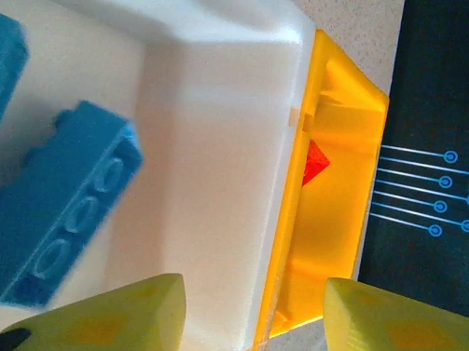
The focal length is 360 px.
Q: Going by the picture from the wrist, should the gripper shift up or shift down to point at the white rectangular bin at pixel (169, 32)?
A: Up.
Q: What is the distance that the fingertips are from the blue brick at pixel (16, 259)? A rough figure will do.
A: 66 mm.
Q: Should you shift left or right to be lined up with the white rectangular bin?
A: Left.
